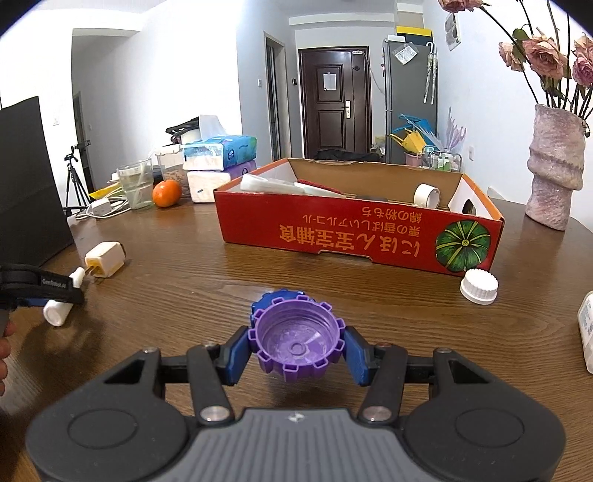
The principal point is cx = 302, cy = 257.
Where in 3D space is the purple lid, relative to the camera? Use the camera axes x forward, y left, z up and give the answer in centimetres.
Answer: [14.5, 0.1, -3.8]
